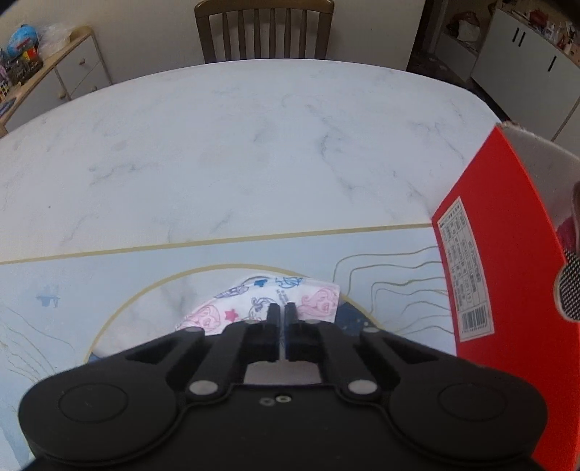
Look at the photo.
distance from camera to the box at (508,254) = 115mm
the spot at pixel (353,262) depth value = 190mm
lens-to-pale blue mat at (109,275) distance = 180mm
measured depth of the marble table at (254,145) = 239mm
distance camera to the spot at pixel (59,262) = 182mm
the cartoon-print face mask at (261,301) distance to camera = 172mm
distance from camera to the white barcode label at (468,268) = 154mm
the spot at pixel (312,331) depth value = 104mm
